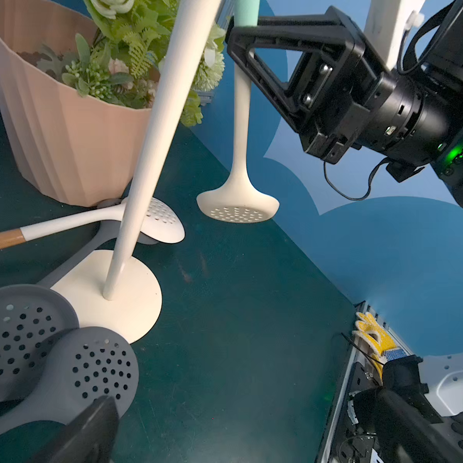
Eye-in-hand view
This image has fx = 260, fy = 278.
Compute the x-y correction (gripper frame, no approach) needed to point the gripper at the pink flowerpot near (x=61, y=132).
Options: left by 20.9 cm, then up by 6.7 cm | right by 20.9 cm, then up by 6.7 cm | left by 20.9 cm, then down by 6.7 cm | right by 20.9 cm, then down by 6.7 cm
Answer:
left by 20.9 cm, then up by 6.7 cm
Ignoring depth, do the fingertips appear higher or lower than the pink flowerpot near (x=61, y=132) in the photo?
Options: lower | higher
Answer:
lower
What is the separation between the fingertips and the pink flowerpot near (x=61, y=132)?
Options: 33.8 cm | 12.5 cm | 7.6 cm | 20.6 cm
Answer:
33.8 cm
